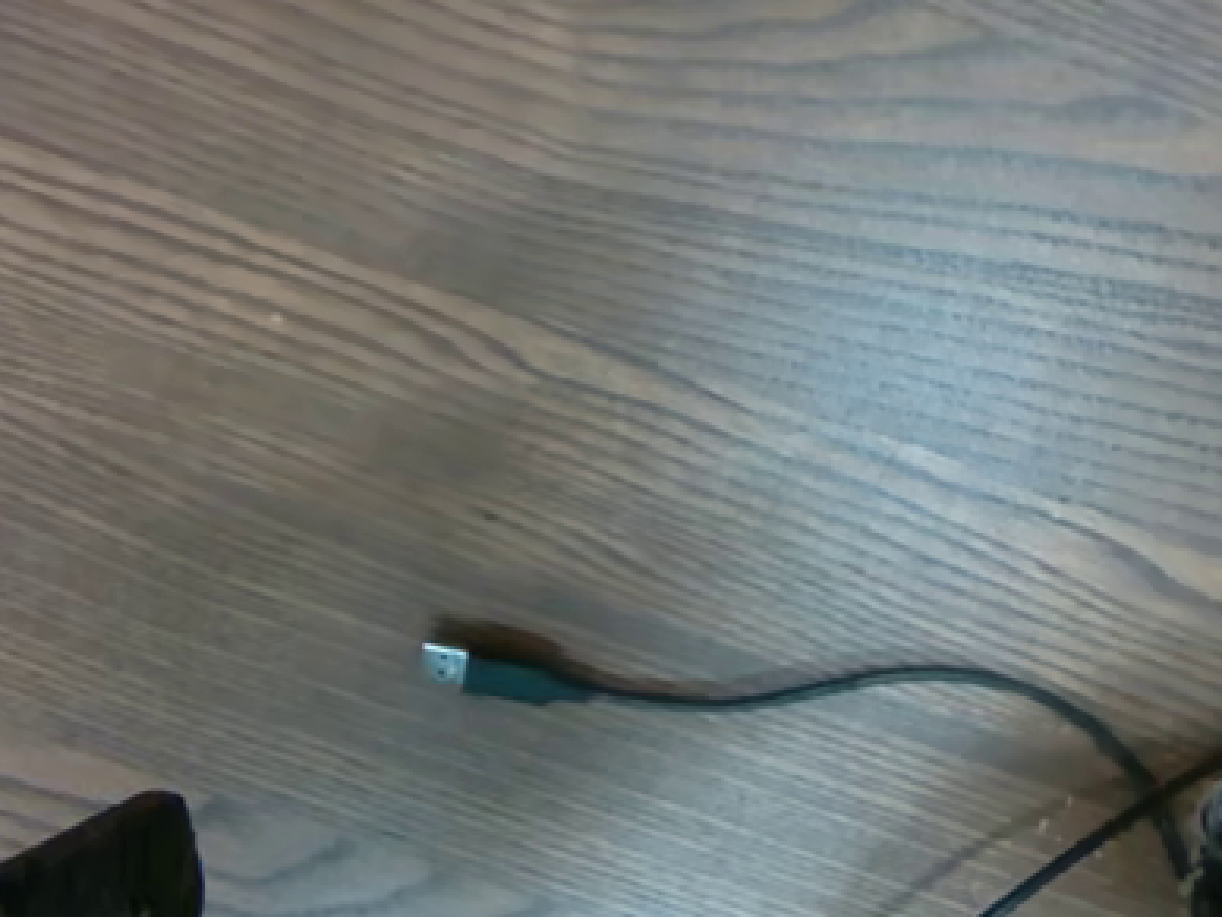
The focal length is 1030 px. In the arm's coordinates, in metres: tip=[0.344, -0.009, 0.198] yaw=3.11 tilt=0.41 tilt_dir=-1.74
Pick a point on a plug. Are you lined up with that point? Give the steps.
Plug: pixel (451, 663)
Spot straight below the gripper: (668, 573)
Error right in the picture ≈ -0.061 m
Error up in the picture ≈ -0.025 m
Picture right, in the arm's axes = (cos(yaw), sin(yaw)) = (cos(3.11), sin(3.11)) = (-1.000, 0.032)
Picture up, in the arm's axes = (-sin(yaw), cos(yaw)) = (-0.032, -1.000)
Move = error right * picture right + error up * picture up = -0.061 * (-1.000, 0.032) + (-0.025) * (-0.032, -1.000) = (0.062, 0.023) m
New position = tip + move = (0.344, -0.009) + (0.062, 0.023) = (0.406, 0.014) m
Length of the move = sqrt(0.062^2 + 0.023^2) = 0.066 m
Lined up (within 0.02 m)? 0.066 >= 0.02, so no
